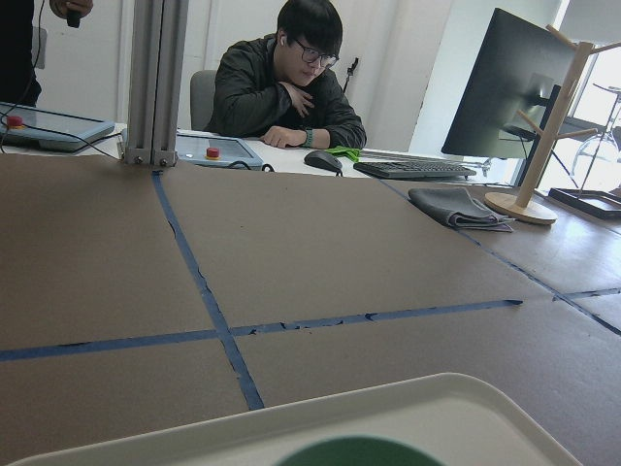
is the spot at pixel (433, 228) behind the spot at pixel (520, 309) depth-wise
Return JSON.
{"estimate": true}

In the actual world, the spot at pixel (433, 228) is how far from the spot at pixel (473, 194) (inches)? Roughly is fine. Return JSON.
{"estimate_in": 11}

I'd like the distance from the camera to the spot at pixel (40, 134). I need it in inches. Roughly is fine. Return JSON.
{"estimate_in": 36}

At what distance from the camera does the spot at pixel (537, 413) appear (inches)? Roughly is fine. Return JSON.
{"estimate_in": 12}

